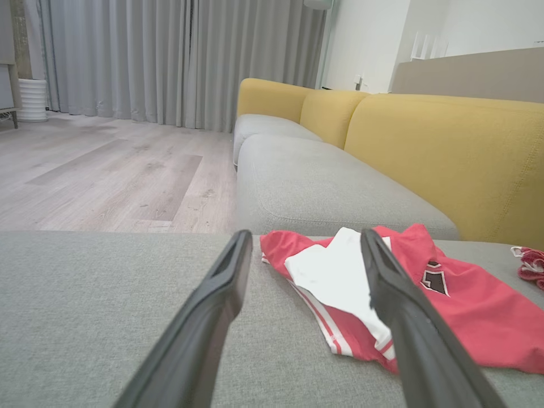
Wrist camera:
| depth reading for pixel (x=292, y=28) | 3.24 m |
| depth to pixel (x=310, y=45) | 3.34 m |
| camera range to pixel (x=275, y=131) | 1.69 m |
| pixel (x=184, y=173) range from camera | 1.84 m |
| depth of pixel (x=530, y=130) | 0.59 m |
